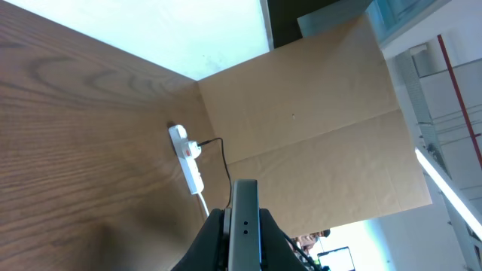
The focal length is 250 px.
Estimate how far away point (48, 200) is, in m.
0.313
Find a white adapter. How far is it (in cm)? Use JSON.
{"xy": [188, 150], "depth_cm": 68.5}
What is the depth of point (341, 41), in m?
0.981
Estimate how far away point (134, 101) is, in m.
0.589
